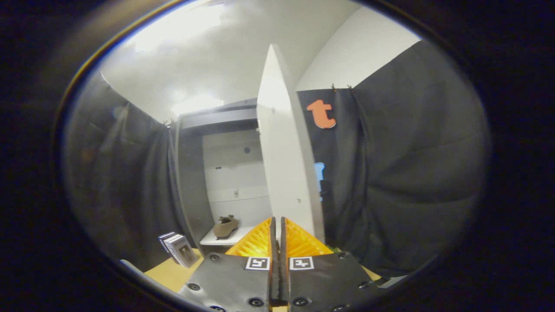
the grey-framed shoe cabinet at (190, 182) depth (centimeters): 51.6
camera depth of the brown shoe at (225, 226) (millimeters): 484
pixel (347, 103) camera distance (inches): 37.1
